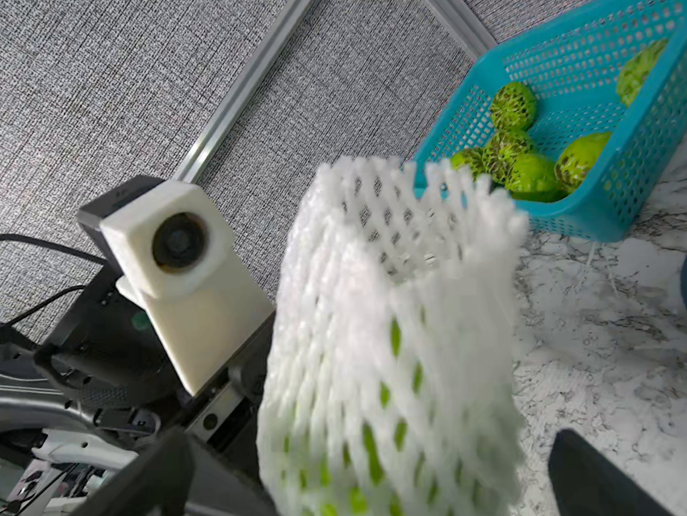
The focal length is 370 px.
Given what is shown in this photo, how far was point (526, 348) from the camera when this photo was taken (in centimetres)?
37.8

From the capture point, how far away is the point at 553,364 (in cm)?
34.4

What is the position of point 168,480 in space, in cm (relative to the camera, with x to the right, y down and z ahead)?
(-4.0, 4.9, 9.2)

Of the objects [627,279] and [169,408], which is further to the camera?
[627,279]

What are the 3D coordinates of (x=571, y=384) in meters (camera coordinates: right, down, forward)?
(0.210, 0.108, 0.320)

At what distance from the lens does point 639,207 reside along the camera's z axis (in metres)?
0.336

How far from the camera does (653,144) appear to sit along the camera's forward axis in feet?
1.029

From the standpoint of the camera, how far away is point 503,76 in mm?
571

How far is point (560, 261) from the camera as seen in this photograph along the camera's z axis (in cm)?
39.4

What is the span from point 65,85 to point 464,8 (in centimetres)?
74.3

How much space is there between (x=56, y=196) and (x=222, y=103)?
31.2 centimetres

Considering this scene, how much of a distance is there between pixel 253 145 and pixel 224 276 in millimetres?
634

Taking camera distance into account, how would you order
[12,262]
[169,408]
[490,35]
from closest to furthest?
[169,408] < [12,262] < [490,35]

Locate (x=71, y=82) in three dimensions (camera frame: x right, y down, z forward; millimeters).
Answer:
(-443, -270, 638)

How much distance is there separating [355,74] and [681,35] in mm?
576

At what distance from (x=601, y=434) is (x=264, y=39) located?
0.725m

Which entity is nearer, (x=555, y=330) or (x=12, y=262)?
(x=555, y=330)

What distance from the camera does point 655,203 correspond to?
0.331 m

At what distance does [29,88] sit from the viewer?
2.055 feet

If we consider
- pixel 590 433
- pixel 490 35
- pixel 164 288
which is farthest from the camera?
pixel 490 35

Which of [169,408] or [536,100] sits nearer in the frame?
[169,408]

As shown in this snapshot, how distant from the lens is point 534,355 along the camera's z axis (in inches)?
14.41

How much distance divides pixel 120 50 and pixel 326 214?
74.4 centimetres
